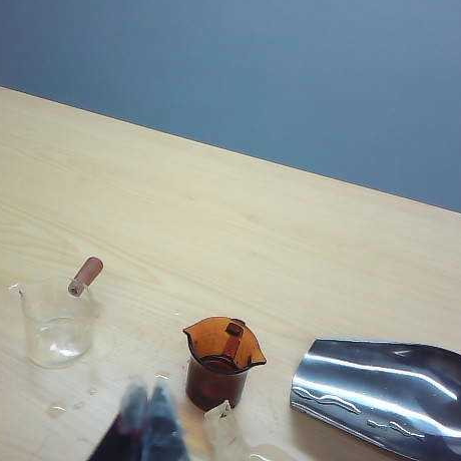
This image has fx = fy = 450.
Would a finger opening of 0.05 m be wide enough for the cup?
no
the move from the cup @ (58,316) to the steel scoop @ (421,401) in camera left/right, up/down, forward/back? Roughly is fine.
right: 0.34 m, down: 0.06 m, back: 0.07 m
